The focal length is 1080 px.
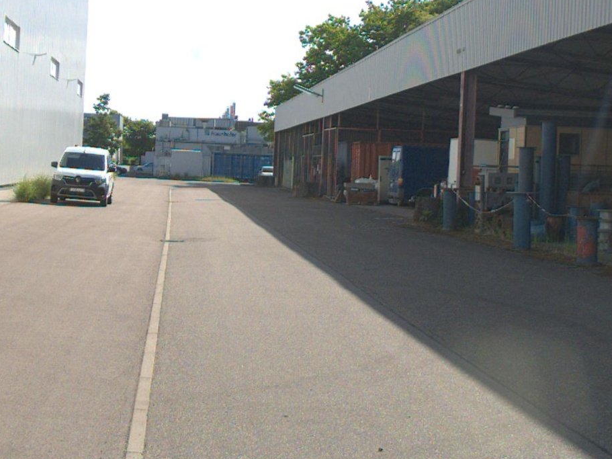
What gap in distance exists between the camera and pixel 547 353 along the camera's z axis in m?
9.43

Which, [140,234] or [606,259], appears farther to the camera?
[140,234]

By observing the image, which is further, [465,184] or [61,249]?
[465,184]

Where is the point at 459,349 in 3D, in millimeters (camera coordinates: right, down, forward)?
(1300, 966, 9481)

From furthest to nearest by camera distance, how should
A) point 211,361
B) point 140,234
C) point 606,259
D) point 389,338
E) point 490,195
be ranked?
point 490,195 > point 140,234 > point 606,259 > point 389,338 > point 211,361

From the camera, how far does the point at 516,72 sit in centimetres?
4154

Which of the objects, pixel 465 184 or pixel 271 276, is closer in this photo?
pixel 271 276

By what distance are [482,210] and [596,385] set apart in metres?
18.6

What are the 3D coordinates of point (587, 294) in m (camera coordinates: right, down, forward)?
(3.51, 0.75, 14.00)

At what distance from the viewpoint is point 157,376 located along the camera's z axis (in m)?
7.93

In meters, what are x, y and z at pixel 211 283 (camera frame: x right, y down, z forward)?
(-1.23, 0.66, 14.11)

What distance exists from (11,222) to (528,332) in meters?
15.9

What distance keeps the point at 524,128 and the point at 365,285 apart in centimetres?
1675

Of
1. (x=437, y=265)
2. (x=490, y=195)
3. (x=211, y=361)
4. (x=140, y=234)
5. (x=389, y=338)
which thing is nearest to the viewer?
(x=211, y=361)

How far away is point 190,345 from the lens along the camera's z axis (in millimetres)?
9320

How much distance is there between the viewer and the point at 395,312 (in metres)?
11.8

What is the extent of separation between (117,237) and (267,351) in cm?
1386

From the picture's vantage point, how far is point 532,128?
29.8 metres

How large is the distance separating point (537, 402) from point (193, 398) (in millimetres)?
2247

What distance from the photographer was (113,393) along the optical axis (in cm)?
716

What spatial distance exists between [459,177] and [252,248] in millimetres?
9915

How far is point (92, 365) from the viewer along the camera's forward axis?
808 centimetres

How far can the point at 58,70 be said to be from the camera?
6168cm
